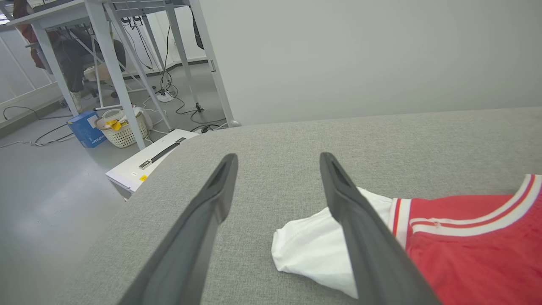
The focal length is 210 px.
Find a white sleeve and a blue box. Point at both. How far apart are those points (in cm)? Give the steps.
White sleeve: at (309, 251), depth: about 18.0 cm
Blue box: at (89, 134), depth: about 117.1 cm
Gap in the image plane: about 110.5 cm
Depth gap = 117.1 - 18.0 = 99.1 cm
Distance = sqrt(gap in the image plane^2 + depth gap^2) = sqrt(110.5^2 + 99.1^2) = 148.4 cm
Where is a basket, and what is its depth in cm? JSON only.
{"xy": [121, 137], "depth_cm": 108.4}
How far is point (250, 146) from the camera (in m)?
0.355
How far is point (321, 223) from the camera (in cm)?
19.2
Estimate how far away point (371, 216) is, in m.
0.070
